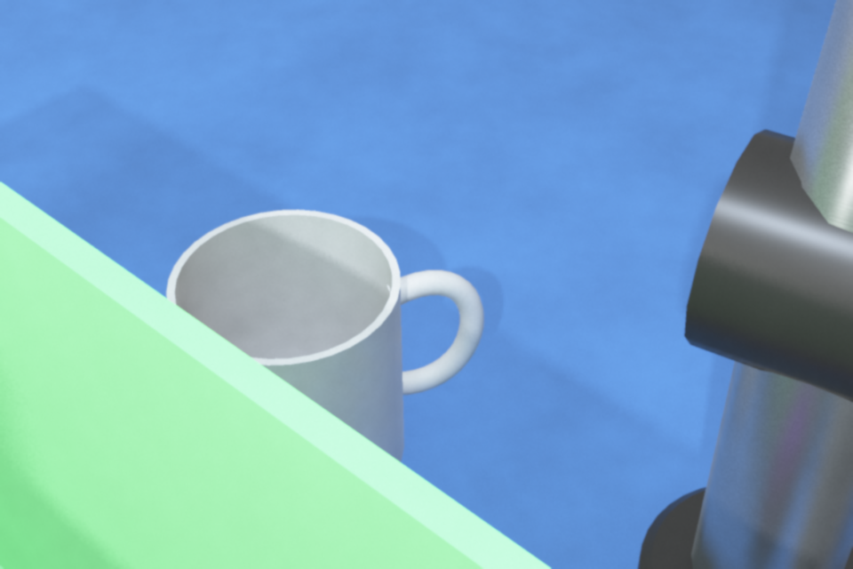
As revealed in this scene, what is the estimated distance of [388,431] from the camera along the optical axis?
0.50 meters

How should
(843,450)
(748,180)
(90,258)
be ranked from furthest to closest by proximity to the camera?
1. (843,450)
2. (748,180)
3. (90,258)

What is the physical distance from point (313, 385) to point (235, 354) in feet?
0.62

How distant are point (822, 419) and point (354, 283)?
0.22 m

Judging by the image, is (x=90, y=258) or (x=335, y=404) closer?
(x=90, y=258)

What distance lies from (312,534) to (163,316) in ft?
0.18

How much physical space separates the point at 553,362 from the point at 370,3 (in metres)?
0.34

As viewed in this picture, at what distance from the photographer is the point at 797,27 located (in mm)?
787

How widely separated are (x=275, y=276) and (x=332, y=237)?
0.03 metres

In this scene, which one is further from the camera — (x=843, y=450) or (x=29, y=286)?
(x=843, y=450)

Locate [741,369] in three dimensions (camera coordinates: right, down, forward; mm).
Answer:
(93, 25, 371)

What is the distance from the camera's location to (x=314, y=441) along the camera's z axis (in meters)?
0.24

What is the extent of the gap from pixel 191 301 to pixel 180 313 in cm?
22.7

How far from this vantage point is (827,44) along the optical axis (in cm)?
32.3

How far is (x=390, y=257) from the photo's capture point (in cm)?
48.2

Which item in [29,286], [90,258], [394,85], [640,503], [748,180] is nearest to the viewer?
[90,258]

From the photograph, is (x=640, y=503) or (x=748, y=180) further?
(x=640, y=503)

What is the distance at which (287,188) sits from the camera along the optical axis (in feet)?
2.18

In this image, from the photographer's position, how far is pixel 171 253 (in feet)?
2.05

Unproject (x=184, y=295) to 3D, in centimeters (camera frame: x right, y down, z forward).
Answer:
(-9.3, 0.4, 48.5)

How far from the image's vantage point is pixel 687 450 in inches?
20.80

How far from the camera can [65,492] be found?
0.37m

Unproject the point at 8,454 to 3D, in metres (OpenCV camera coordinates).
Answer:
(-0.131, 0.054, 0.395)
